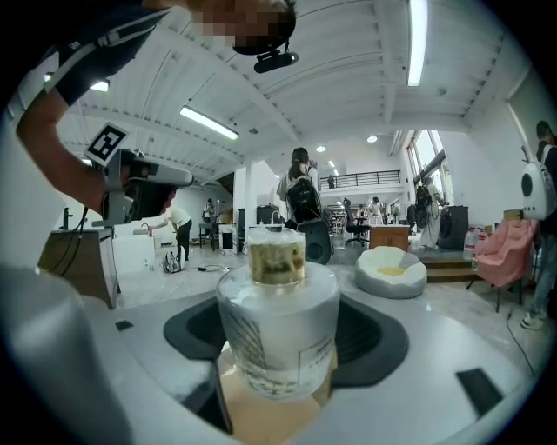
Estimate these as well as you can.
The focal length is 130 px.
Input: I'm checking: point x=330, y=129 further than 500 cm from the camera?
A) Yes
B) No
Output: B
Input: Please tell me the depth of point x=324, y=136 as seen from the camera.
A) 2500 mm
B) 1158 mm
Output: A
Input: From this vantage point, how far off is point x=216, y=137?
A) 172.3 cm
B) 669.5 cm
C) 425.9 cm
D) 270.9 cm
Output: D
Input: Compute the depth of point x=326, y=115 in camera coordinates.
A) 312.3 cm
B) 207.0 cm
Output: B
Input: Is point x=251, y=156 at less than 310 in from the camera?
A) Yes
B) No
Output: A
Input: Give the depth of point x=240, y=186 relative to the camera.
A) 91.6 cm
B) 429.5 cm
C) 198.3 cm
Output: B
